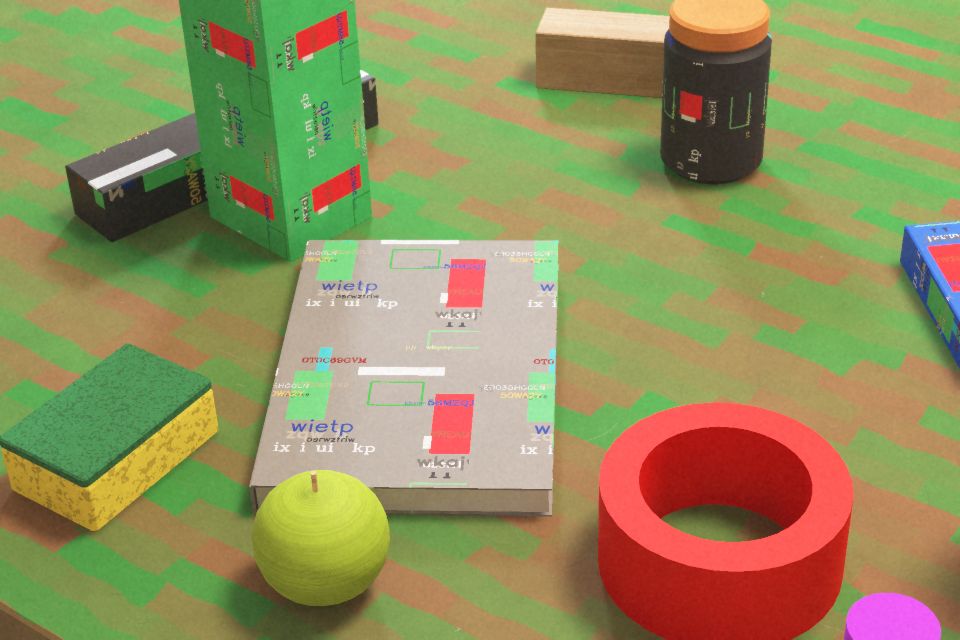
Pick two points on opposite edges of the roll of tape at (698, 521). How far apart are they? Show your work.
Actual size ≈ 10.8 cm
Opposite edges: (598, 521), (849, 521)
Size in the image = 849 − 598 = 251 px
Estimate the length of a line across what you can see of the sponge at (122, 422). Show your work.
Actual size ≈ 9.8 cm
Opposite edges: (30, 498), (187, 369)
Size in the image = √((187 − 30)² + (498 − 369)²) = 203 px
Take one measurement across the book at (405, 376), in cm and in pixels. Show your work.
Actual size ≈ 14.2 cm
Opposite edges: (276, 375), (554, 379)
Size in the image = √((554 − 276)² + (379 − 375)²) = 278 px
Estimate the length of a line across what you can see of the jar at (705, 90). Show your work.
Actual size ≈ 6.2 cm
Opposite edges: (662, 89), (767, 93)
Size in the image = √((767 − 662)² + (93 − 89)²) = 105 px
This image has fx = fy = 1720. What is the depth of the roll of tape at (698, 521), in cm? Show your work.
Depth = focal length × actual size / size in the image = 1720 × 10.8 / 251 = 74.0 cm
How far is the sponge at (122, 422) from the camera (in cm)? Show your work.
Depth = focal length × actual size / size in the image = 1720 × 9.8 / 203 = 83.0 cm
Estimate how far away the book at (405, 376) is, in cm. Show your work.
Depth = focal length × actual size / size in the image = 1720 × 14.2 / 278 = 87.9 cm
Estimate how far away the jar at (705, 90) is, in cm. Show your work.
Depth = focal length × actual size / size in the image = 1720 × 6.2 / 105 = 101.6 cm
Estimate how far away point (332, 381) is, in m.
0.873
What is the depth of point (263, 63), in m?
0.917
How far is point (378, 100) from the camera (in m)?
1.143
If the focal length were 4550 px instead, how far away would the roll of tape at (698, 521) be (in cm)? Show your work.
Depth = focal length × actual size / size in the image = 4550 × 10.8 / 251 = 195.8 cm
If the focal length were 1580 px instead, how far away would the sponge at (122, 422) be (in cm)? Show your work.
Depth = focal length × actual size / size in the image = 1580 × 9.8 / 203 = 76.3 cm
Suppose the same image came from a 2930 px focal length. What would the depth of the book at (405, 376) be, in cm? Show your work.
Depth = focal length × actual size / size in the image = 2930 × 14.2 / 278 = 149.7 cm
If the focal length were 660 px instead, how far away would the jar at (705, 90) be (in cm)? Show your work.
Depth = focal length × actual size / size in the image = 660 × 6.2 / 105 = 39.0 cm
